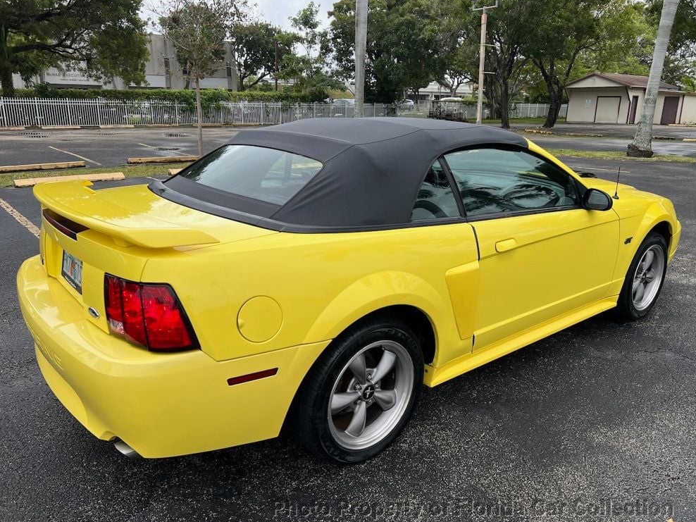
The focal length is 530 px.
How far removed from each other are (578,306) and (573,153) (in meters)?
16.3

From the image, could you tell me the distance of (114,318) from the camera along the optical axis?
204 cm

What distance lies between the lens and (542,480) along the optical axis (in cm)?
244

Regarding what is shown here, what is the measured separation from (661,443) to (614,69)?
6658 cm

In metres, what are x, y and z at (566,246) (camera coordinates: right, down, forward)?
(1.34, -0.09, 3.26)

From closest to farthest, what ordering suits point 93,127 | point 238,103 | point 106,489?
point 106,489, point 93,127, point 238,103

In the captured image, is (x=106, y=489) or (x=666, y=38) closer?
(x=106, y=489)

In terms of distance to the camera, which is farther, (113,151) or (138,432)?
(113,151)

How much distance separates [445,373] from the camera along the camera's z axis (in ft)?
9.11

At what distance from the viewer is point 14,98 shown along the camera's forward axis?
2459cm

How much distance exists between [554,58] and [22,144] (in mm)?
28215

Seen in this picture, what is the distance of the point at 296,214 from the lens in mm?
2333

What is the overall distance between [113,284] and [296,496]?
3.88ft

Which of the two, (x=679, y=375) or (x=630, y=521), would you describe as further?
(x=679, y=375)

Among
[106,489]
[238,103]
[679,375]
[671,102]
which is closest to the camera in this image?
[106,489]

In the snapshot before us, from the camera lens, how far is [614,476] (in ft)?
8.12

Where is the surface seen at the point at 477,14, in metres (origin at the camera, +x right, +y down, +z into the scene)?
(6.82, -12.93, 27.90)

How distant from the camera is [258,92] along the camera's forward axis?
33.2 m

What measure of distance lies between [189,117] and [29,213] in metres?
23.6

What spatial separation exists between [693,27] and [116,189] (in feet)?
77.7

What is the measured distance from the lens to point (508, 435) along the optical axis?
9.08 ft

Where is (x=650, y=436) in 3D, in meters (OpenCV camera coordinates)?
(1.59, 0.92, 2.78)

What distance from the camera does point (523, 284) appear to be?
9.93ft
